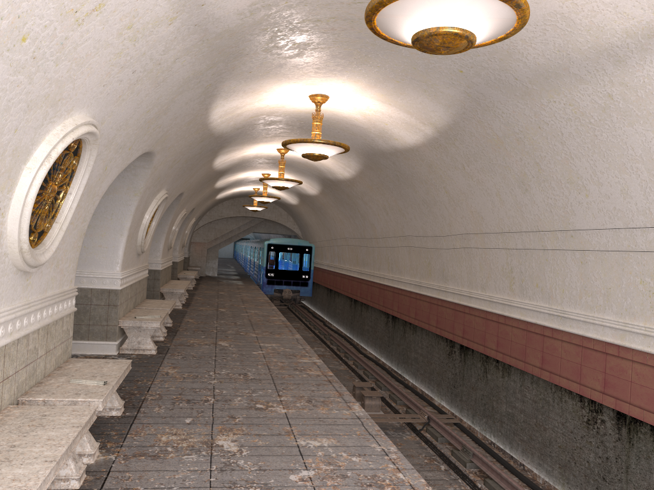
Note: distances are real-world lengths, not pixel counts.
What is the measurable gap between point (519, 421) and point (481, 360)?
54.3 inches

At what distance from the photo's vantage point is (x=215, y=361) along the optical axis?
331 inches

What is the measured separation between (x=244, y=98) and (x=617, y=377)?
5.67 m

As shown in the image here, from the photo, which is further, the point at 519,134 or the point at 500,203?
the point at 500,203

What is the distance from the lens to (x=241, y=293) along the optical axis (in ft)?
66.4

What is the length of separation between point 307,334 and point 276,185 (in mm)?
7560

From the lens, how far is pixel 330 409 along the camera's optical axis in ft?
20.6

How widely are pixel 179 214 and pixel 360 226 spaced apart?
16.4 ft

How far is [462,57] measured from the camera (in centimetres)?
584

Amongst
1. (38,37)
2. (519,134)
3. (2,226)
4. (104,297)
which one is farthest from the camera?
(104,297)

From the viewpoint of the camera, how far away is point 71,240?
17.5ft

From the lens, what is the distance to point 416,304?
1201cm

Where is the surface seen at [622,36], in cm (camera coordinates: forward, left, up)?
(432, -225, 159)

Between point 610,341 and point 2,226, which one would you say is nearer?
point 2,226

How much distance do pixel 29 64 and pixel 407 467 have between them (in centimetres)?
399

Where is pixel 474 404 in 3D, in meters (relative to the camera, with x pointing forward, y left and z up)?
(9.29, -2.42, -2.62)

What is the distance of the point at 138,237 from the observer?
377 inches

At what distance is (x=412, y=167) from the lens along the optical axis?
32.6 ft

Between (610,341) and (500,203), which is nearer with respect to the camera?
(610,341)

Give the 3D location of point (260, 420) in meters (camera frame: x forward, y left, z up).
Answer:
(5.74, 0.68, -1.78)

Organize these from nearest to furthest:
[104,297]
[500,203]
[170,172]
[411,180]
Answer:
[500,203]
[104,297]
[170,172]
[411,180]

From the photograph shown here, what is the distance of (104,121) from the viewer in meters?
4.65

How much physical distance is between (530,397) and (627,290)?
8.17 ft
